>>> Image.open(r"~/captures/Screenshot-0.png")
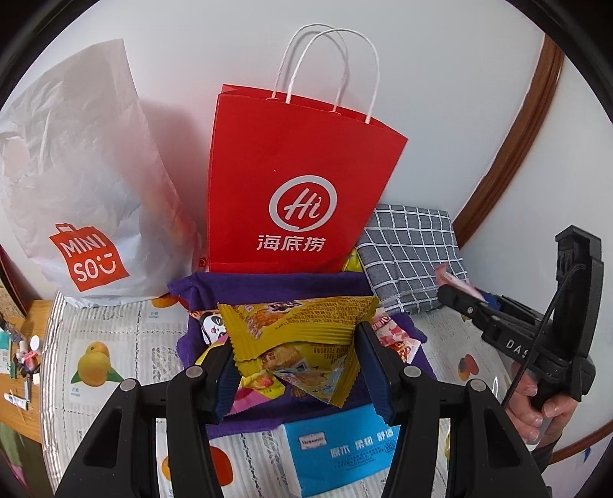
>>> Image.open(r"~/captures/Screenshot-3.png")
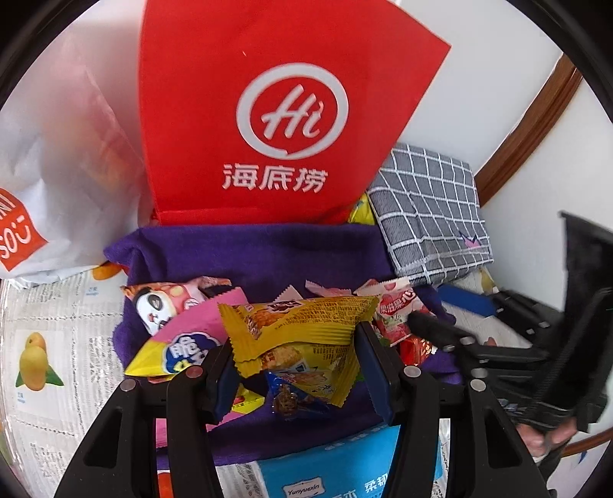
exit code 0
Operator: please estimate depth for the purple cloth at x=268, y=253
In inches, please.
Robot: Estimated at 9.8 in.
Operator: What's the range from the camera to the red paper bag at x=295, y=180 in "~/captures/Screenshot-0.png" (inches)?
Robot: The depth is 9.7 in.
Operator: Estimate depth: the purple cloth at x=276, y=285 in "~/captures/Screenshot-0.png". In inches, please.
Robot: 13.8 in or so.
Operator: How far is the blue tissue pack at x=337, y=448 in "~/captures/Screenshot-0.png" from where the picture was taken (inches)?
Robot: The depth is 7.1 in.
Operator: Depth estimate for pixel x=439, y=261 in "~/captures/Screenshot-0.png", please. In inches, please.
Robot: The depth is 19.2 in.
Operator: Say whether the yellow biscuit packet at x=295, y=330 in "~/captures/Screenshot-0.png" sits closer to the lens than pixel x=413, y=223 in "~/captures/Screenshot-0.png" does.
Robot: Yep.
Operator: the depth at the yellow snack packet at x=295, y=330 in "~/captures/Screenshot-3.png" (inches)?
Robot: About 3.8 in from the camera.
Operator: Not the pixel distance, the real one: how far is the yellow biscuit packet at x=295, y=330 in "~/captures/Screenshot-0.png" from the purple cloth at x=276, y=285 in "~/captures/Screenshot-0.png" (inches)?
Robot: Just about 10.1 in.
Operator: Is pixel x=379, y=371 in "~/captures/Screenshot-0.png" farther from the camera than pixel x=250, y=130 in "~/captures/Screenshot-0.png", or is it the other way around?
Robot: Pixel x=250, y=130 in "~/captures/Screenshot-0.png" is more distant.
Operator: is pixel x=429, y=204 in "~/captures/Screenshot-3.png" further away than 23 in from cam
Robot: Nope.
